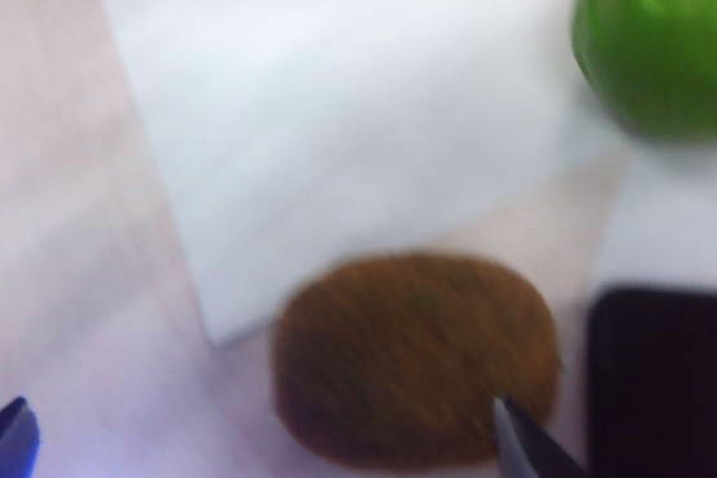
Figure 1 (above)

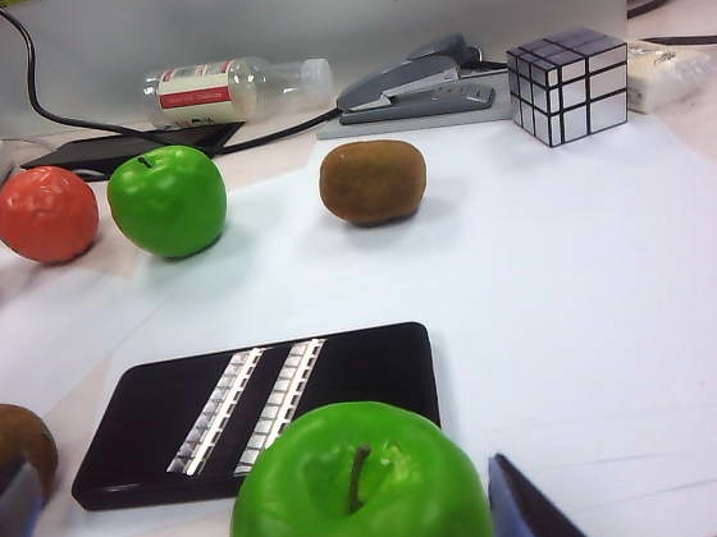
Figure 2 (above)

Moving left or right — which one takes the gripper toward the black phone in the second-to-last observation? Right.
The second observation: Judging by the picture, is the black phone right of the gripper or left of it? Left.
